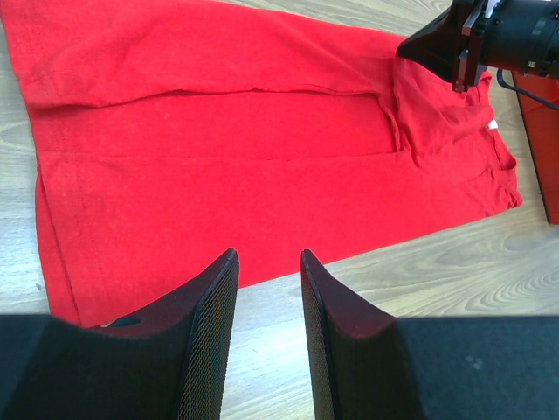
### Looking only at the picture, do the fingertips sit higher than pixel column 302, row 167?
No

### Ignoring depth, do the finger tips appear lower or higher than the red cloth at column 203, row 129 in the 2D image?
Lower

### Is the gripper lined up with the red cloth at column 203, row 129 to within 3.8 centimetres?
No

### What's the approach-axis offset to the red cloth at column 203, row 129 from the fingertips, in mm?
Around 170 millimetres

